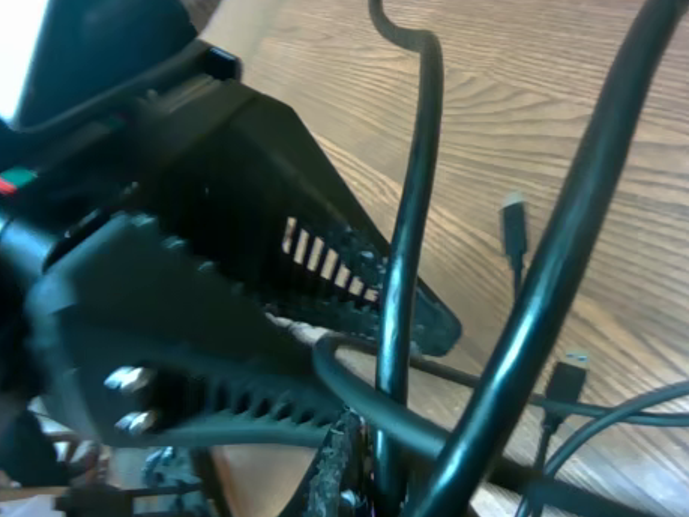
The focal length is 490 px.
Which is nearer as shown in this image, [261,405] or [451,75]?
[261,405]

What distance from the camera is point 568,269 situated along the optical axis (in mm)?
67

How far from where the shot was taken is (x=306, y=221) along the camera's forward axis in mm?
132

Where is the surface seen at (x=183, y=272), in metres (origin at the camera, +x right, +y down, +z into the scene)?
(-0.028, 0.003, 0.089)

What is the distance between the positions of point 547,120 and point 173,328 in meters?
0.361

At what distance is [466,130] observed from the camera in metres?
0.430

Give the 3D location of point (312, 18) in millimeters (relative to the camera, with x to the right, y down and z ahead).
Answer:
(-45, -354, 724)

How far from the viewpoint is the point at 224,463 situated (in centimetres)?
53.1

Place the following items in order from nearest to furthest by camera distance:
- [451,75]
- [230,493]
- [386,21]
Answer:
[451,75] → [230,493] → [386,21]

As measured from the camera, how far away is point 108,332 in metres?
0.085

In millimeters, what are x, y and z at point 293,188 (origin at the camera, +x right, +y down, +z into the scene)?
(-12, -17, 122)

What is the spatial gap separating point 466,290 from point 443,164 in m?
0.126

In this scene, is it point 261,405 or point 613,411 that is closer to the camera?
point 261,405

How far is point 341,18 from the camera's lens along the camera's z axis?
66.0 centimetres

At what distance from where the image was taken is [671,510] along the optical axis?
0.238 meters

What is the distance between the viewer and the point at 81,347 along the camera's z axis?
8.8cm

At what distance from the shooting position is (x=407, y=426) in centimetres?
7.9

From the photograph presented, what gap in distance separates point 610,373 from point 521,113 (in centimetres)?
22.0

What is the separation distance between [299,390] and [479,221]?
1.028 ft

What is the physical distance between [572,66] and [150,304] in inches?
15.27

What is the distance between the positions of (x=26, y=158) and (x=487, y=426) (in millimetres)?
92

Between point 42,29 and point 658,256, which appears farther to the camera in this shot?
point 658,256

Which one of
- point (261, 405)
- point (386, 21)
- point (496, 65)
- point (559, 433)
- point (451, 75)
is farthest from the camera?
point (386, 21)
